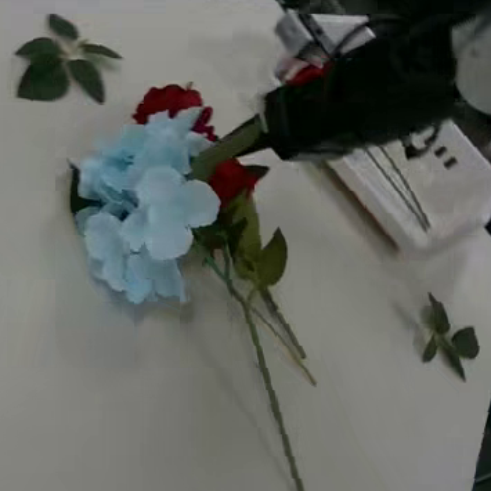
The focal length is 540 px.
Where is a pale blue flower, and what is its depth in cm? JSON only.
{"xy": [168, 210], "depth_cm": 38.2}
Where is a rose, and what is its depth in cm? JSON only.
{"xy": [230, 179], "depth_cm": 49.0}
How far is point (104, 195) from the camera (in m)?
0.428
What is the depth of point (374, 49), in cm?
42.0
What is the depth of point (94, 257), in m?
0.443
